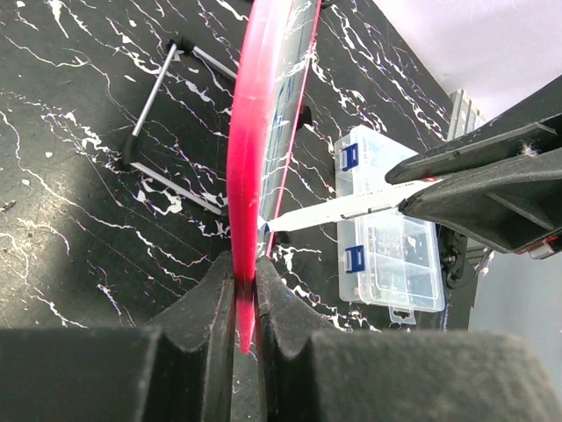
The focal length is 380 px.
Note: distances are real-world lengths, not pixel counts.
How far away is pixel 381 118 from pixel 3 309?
50.5 cm

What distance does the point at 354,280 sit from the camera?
39.6 centimetres

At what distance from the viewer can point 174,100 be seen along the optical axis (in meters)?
0.35

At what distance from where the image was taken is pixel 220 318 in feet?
0.27

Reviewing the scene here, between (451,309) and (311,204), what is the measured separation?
27.8 centimetres

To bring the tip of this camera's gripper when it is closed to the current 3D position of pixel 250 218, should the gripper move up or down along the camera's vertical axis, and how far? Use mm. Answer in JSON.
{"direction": "up", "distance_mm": 18}

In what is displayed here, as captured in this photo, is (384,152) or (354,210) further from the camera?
(384,152)

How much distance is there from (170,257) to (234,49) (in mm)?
242

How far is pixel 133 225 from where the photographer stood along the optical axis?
0.954ft

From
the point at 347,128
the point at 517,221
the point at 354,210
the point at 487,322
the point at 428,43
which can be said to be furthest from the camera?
the point at 428,43

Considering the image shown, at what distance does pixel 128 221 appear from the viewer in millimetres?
289

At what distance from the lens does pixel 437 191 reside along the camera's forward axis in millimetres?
166

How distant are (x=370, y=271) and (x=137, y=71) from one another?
29.1 cm

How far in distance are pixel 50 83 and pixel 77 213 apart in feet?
0.34

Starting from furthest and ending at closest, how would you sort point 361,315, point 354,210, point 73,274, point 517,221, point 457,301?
point 457,301
point 361,315
point 73,274
point 517,221
point 354,210

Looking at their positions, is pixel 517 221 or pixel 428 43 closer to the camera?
pixel 517 221

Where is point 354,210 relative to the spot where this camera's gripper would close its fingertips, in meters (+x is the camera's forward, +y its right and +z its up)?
(0.019, 0.046, 0.019)

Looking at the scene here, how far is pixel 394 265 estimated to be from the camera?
0.42 metres

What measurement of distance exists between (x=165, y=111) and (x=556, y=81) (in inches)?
10.96

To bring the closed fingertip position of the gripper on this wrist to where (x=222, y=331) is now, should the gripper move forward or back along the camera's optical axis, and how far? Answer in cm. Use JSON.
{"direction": "back", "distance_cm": 7.2}

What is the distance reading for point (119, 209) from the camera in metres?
0.29

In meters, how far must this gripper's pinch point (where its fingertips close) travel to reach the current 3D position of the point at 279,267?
0.23

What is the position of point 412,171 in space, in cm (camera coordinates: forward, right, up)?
(17.6, 5.9, 1.8)

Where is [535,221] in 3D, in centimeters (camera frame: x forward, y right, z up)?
(19.0, 12.1, -0.5)

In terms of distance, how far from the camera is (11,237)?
0.24m

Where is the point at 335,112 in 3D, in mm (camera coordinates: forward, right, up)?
(498, 70, 127)

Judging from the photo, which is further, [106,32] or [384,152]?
[384,152]
